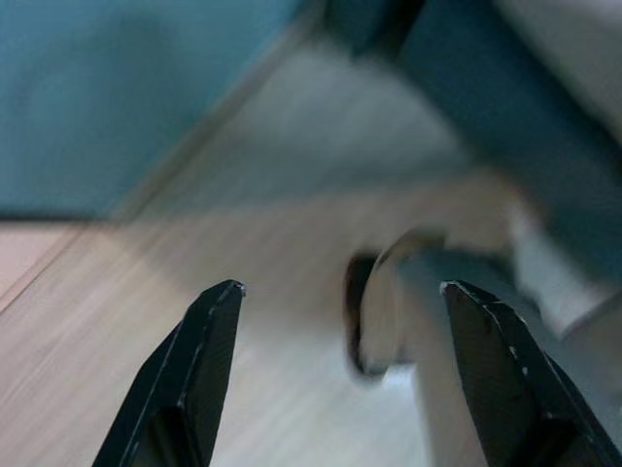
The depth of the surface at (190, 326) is 83mm.
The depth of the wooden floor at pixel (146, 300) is 603mm.
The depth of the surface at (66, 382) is 598mm.
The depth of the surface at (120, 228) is 608mm.
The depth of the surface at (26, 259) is 591mm.
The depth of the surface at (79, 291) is 609mm.
